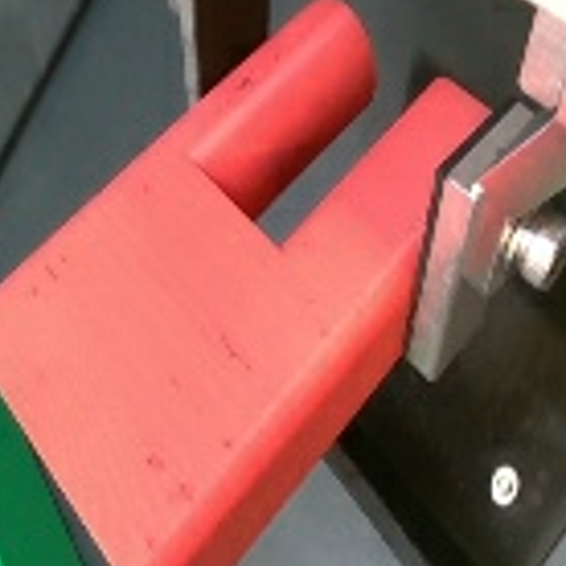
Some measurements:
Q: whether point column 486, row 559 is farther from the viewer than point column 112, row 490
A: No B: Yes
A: B: Yes
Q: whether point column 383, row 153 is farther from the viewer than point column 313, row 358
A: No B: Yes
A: B: Yes
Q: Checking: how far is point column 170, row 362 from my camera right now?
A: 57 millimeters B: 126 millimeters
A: B: 126 millimeters
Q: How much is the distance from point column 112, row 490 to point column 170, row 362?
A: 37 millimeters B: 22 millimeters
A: B: 22 millimeters
